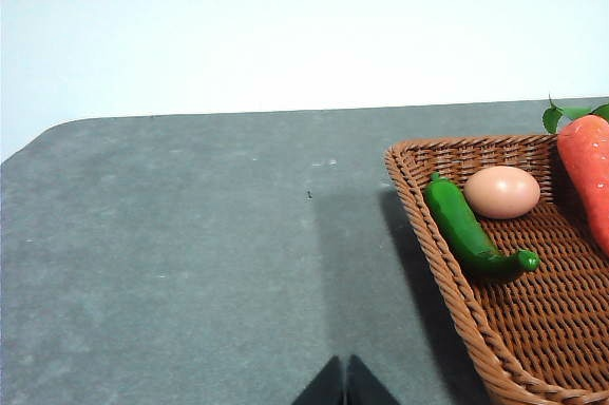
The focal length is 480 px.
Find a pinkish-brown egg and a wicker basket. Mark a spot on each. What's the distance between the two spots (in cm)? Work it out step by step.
Pinkish-brown egg: pixel (500, 192), depth ≈ 37.9 cm
Wicker basket: pixel (571, 343), depth ≈ 27.9 cm
Difference across the image ≈ 10.1 cm
Depth difference = 37.9 − 27.9 = 10.0 cm
Straight-line distance = √(difference across the image² + depth difference²) = √(10.1² + 10.0²) = 14.2 cm
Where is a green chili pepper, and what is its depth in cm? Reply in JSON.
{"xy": [477, 253], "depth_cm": 31.7}
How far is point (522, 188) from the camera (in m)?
0.38
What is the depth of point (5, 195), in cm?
47.8
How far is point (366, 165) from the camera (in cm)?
53.4
